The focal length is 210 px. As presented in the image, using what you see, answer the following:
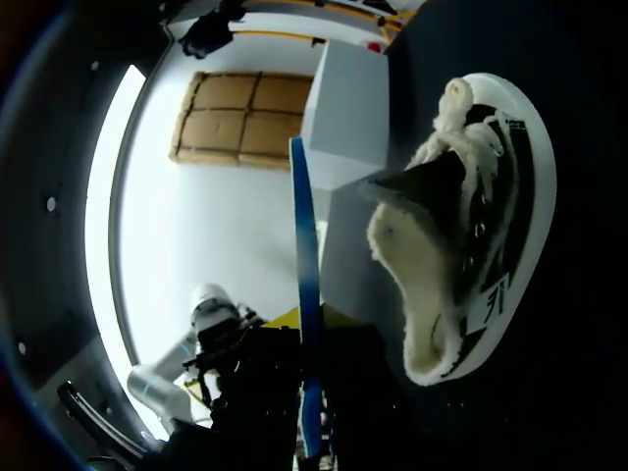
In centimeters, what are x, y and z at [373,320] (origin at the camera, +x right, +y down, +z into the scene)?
(9.8, 14.5, 31.1)

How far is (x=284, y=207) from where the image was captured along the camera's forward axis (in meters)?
1.528

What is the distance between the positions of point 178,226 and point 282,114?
1.166 meters

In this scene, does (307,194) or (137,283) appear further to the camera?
(137,283)

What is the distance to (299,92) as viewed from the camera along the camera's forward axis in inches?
51.62

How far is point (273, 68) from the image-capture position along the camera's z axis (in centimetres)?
127.8

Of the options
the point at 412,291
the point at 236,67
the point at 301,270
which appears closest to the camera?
the point at 301,270

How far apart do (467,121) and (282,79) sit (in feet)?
5.480

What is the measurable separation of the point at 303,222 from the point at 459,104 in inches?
4.74

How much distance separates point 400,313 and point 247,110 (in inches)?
61.51

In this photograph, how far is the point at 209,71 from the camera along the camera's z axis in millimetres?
1282

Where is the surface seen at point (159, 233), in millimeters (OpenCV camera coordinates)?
(-1260, 7, 1364)

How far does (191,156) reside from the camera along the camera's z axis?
1.265m

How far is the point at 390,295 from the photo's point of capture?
27.9cm

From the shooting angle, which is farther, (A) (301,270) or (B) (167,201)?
(B) (167,201)

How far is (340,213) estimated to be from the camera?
0.576 m

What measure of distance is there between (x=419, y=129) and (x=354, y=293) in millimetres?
326

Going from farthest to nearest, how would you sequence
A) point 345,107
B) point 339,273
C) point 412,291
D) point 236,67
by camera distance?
point 236,67
point 339,273
point 345,107
point 412,291

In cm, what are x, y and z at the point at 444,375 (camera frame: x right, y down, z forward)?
(9.5, 10.3, 10.0)

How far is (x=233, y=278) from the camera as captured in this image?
4.965 ft

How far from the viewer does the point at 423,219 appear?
0.072 m

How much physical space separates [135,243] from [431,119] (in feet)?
6.716

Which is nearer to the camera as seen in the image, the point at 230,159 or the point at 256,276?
the point at 230,159
